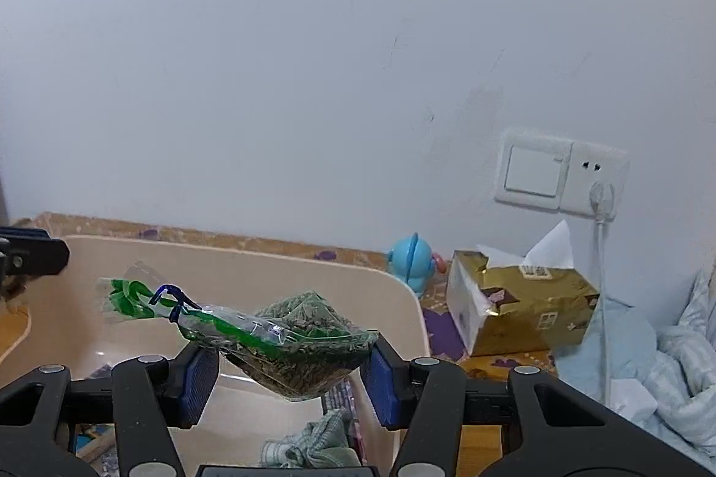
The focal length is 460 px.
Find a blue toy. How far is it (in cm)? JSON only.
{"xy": [414, 263], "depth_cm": 46.0}
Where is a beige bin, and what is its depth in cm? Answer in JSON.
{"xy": [68, 332], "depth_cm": 36.3}
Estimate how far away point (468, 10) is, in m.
0.43
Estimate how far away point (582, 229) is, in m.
0.50
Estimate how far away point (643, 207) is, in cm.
46.5
